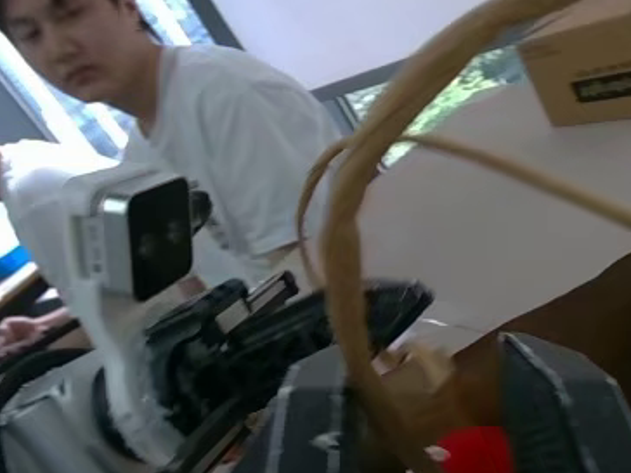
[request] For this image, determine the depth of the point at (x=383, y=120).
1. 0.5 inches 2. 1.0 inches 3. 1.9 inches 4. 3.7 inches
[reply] 4
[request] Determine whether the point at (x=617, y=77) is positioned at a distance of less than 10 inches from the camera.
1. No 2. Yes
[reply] 1
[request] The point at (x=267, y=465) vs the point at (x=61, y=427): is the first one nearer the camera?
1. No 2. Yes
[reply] 2
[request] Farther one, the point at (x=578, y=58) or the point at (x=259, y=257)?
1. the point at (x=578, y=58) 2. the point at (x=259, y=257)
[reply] 2
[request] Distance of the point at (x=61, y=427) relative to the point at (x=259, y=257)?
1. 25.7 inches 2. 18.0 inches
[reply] 1
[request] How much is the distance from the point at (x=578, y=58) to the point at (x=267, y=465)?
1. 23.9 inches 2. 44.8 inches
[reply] 1
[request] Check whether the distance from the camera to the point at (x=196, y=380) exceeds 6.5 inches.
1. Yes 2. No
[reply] 1
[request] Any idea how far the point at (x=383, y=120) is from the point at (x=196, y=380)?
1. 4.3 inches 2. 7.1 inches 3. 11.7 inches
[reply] 2
